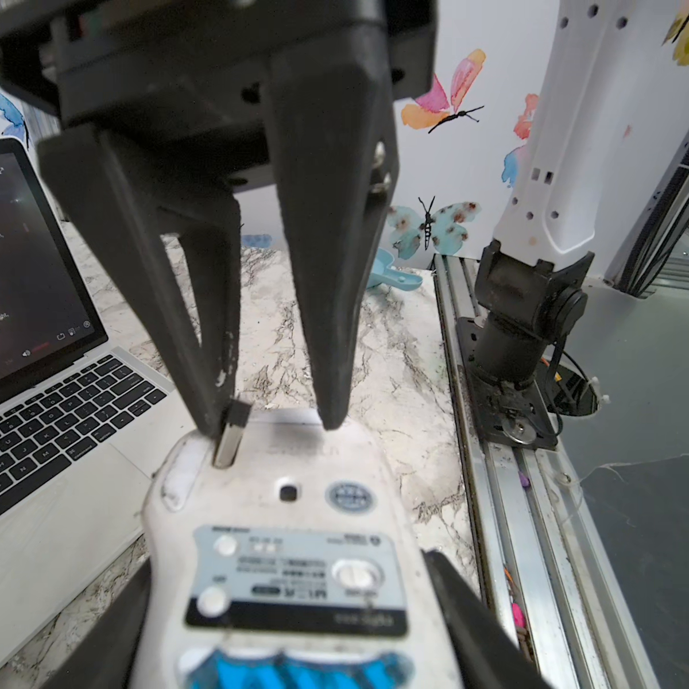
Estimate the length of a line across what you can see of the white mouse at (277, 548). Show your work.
Actual span ≈ 5.5 cm
Edge pixels: (148, 548), (418, 548)
Span in the image = 418 - 148 = 270 px
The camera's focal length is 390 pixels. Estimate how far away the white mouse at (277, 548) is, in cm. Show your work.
Depth = focal length · actual span / span in the image = 390 · 5.5 / 270 = 7.9 cm
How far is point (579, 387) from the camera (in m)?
0.430
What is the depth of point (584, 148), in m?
0.275
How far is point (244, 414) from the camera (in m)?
0.102
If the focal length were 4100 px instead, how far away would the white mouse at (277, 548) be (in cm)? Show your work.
Depth = focal length · actual span / span in the image = 4100 · 5.5 / 270 = 83.5 cm
